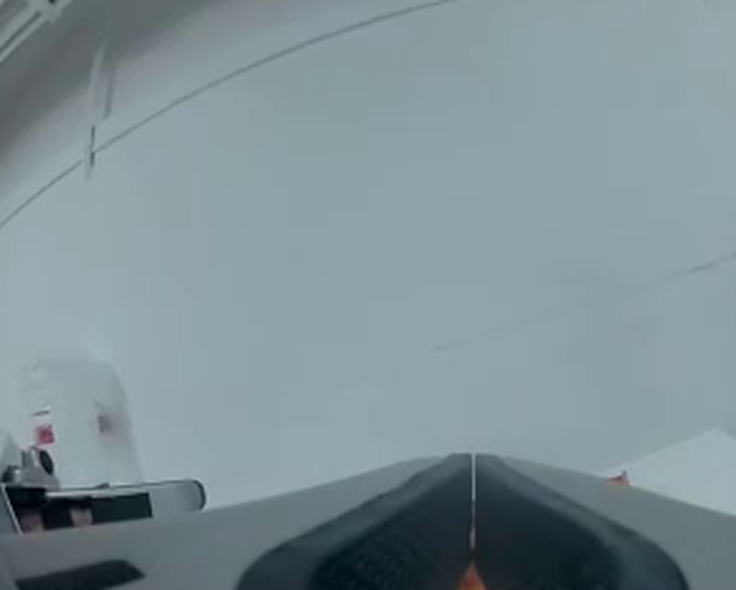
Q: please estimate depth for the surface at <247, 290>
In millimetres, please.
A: That's 1125 mm.
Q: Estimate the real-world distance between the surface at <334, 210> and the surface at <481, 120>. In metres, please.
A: Around 0.481 m.
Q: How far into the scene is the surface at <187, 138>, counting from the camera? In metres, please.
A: 1.277 m, roughly.
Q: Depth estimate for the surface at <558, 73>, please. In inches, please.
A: I'd say 34.8 in.
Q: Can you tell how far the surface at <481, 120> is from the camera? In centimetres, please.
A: Its depth is about 94.6 cm.
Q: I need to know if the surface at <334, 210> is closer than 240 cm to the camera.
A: Yep.
